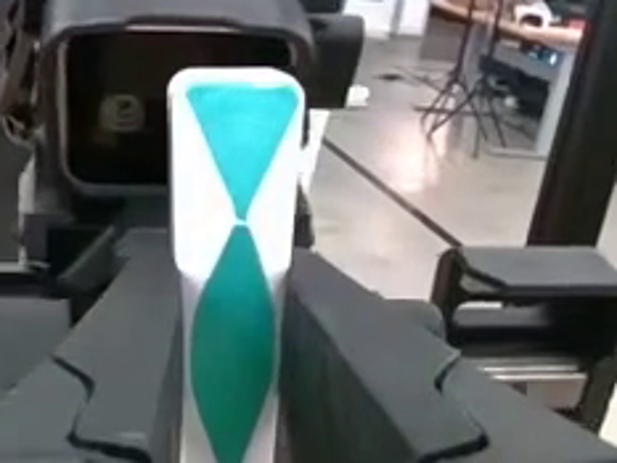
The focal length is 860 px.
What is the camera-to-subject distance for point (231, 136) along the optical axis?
0.310 ft

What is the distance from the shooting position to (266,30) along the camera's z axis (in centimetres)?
14.4

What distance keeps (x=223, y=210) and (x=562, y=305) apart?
0.381 ft

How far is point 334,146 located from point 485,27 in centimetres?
156.0

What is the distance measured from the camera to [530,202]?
462.5 centimetres

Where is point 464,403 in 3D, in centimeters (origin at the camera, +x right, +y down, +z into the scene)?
(1.1, 1.3, 7.0)

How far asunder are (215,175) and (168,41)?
0.205 feet

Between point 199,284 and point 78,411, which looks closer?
point 78,411

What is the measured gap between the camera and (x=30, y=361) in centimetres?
14.7

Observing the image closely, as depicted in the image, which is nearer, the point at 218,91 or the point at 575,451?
the point at 575,451

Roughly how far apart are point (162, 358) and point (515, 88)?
5.892m

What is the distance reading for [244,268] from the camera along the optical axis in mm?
98

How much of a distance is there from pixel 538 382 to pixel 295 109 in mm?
111

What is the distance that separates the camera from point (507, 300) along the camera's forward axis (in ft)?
0.582

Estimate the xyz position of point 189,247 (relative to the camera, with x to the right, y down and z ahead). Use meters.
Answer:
(-0.014, 0.002, 0.096)

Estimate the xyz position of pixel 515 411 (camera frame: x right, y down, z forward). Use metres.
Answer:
(0.015, 0.013, 0.070)

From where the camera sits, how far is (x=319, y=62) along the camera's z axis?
0.533 feet

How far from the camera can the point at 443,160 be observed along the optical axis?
16.534 ft

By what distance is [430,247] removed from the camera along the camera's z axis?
3.812 metres
